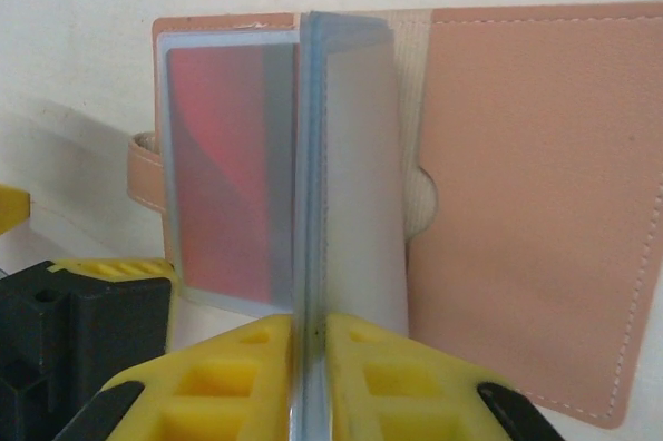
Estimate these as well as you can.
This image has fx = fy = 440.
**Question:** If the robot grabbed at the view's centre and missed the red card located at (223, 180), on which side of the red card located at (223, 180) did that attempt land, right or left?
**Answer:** right

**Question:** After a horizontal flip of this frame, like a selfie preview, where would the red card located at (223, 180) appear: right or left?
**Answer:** right

